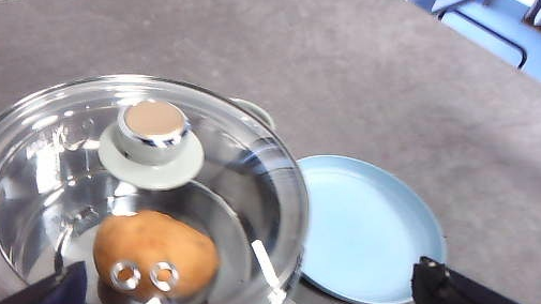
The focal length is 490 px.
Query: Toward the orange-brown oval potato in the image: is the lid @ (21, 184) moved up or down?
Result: Down.
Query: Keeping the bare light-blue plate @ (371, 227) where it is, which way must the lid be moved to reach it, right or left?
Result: Right.
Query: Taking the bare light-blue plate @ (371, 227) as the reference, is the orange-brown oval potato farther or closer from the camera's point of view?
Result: Closer.
